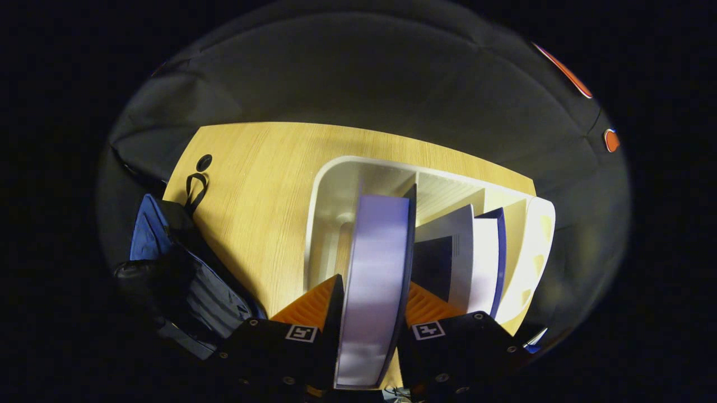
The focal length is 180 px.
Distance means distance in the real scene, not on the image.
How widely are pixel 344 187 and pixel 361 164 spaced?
5.8 centimetres

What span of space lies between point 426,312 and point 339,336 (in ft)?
0.180

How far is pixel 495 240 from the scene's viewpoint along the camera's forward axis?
0.097 metres

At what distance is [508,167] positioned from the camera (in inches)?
15.76

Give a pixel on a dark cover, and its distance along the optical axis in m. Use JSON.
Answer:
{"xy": [374, 268], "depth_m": 0.098}

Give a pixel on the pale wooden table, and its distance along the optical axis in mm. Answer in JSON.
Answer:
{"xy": [263, 184], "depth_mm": 325}

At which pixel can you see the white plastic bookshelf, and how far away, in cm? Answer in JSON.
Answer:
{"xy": [330, 184], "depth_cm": 17.8}

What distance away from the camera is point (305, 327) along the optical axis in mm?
67

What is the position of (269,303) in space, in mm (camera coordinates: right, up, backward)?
(-173, -212, -264)

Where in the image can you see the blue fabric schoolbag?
(168, 268)

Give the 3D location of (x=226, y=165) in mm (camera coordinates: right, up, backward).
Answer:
(-315, 108, -327)

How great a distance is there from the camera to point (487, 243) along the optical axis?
9.6 centimetres

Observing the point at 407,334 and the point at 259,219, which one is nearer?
the point at 407,334

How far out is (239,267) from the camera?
276 millimetres

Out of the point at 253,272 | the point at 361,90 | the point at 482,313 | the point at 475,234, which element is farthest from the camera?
the point at 253,272

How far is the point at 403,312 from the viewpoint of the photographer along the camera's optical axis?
8.2 centimetres

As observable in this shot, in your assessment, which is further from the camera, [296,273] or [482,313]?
[296,273]

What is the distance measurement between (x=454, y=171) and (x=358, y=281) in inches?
15.50

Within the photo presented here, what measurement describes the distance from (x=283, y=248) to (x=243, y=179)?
18.9cm

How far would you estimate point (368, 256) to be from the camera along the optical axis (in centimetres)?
10.0

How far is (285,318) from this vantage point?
3.07 inches
